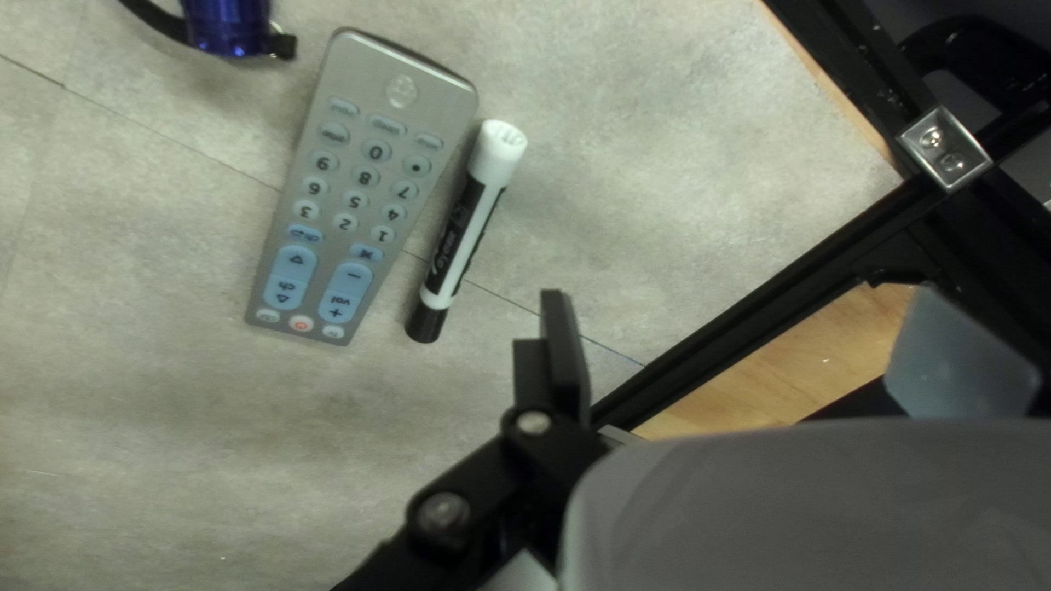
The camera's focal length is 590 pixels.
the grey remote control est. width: 4.8cm
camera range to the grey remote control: 21.3cm
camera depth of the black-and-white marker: 24.3cm
